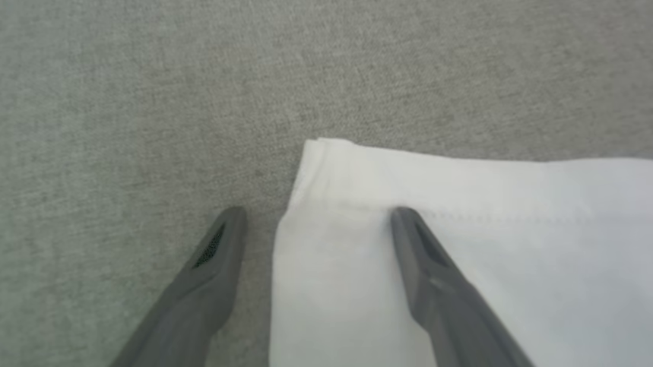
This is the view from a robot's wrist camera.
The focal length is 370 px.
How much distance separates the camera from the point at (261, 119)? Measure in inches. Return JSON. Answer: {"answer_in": 4}
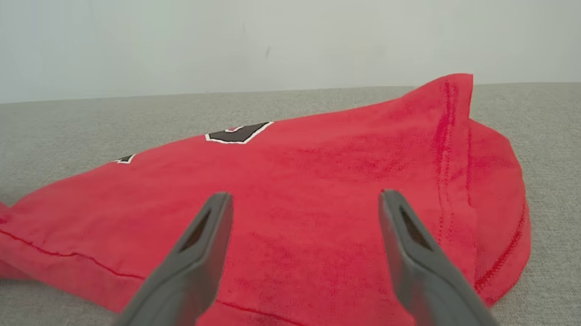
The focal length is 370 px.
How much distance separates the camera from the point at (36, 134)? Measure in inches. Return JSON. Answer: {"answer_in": 16}
